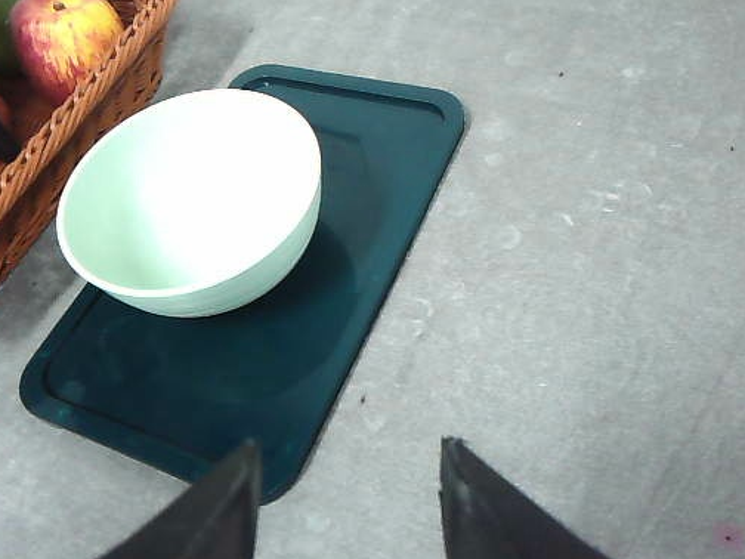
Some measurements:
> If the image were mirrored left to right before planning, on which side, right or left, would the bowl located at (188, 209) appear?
right
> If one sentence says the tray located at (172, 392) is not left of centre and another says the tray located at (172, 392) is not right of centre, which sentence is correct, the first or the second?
the second
